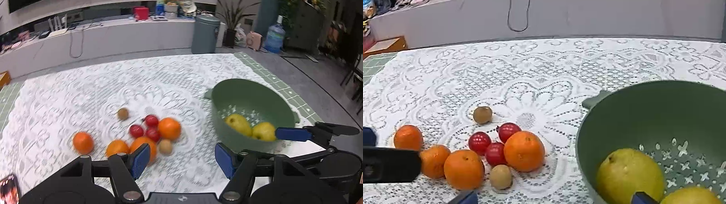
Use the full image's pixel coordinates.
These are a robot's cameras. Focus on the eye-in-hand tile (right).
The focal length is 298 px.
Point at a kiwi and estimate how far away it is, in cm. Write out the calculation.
Location: (501, 176)
Edge pixels: (496, 165), (504, 190)
Apparent span = √((504 − 496)² + (190 − 165)²) = 26 px
Physical span ≈ 2.8 cm
Depth = focal length × physical span / apparent span = 298 × 2.8 / 26 = 32.1 cm
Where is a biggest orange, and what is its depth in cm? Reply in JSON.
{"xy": [524, 151], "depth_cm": 32.3}
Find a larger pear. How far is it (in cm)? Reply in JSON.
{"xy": [629, 180], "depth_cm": 23.7}
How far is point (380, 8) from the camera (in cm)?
185.8
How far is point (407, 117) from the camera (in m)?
0.466
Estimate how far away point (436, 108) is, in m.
0.478
